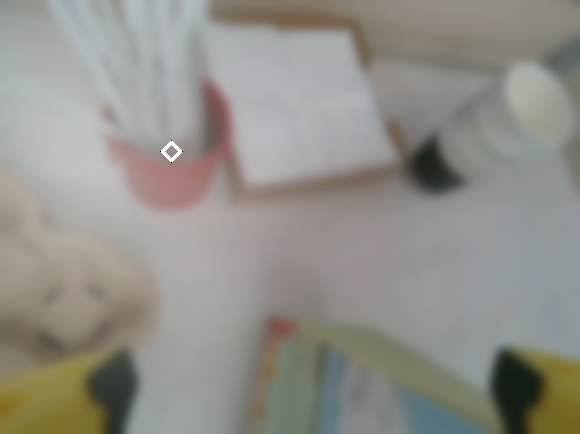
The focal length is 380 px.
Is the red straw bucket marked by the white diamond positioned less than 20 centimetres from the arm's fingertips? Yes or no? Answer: No
